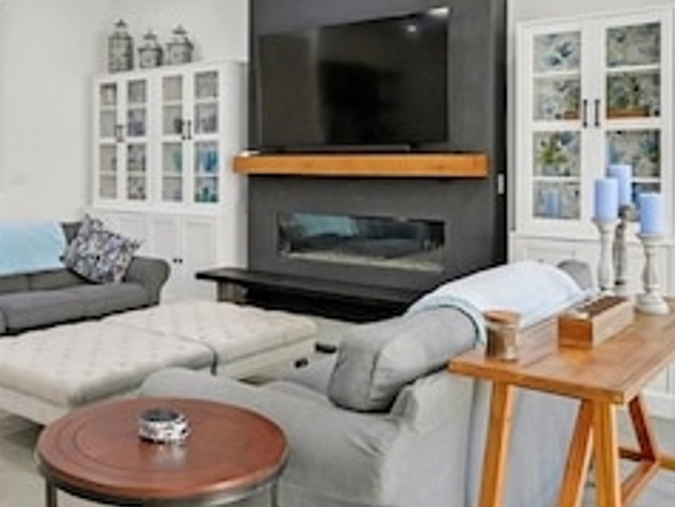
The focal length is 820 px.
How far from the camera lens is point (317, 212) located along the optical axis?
5961mm

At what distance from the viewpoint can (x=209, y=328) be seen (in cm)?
415

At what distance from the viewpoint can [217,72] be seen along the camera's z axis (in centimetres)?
612

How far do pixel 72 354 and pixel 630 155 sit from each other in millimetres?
3023

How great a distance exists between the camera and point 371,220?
225 inches

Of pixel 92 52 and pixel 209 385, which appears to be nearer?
pixel 209 385

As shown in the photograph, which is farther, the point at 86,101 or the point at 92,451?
the point at 86,101

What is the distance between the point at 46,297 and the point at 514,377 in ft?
10.7

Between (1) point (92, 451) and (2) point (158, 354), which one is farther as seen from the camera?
(2) point (158, 354)

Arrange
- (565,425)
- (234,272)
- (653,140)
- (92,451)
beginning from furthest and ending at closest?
(234,272) > (653,140) > (565,425) > (92,451)

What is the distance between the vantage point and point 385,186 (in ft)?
18.3

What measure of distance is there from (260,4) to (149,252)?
221cm

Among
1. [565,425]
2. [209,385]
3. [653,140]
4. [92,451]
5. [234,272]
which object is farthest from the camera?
[234,272]

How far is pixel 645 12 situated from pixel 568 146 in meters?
0.78

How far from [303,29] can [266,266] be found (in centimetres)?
176

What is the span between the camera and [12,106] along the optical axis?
6.36 metres

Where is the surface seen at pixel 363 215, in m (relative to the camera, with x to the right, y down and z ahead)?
(0.13, -0.28, 5.73)

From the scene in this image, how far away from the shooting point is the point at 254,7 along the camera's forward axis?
6100mm

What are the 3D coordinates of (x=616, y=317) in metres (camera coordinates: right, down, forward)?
(0.80, 0.17, 2.74)

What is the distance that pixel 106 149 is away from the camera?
692 centimetres

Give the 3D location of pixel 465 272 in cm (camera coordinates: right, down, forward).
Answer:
(72, 9, 530)

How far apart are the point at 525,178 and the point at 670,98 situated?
0.84m

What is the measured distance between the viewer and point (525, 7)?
5144mm
